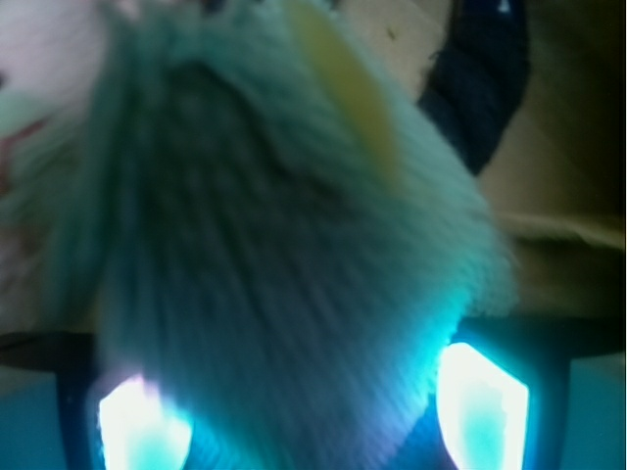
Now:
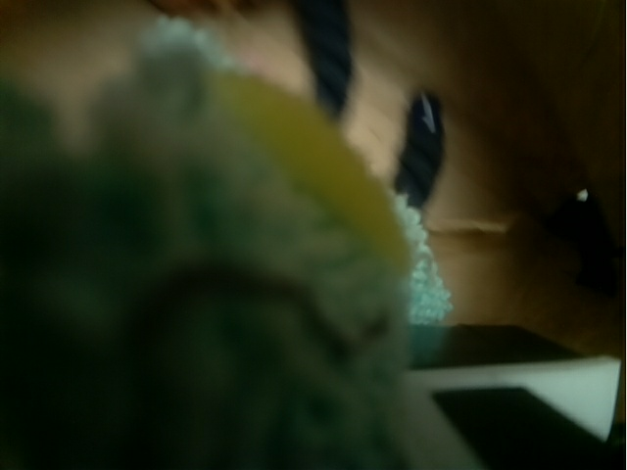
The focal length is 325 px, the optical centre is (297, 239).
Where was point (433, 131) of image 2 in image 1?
[513, 26]
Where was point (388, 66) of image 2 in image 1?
out of view
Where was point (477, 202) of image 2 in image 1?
[568, 188]
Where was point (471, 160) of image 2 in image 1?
[569, 106]
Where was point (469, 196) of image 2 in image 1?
[556, 175]
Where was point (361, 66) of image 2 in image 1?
out of view
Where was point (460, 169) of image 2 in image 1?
[548, 122]
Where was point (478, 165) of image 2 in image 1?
[580, 120]
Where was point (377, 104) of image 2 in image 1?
out of view
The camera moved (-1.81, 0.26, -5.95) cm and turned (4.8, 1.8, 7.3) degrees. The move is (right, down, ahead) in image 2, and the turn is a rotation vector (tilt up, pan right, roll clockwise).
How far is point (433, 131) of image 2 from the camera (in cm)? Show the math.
In image 1: (513, 26)
Lens distortion: too large to triangulate
Estimated depth ≈ 11.4 cm
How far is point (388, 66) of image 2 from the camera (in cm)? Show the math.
In image 1: out of view, so can't triangulate
Estimated depth ≈ 11.9 cm
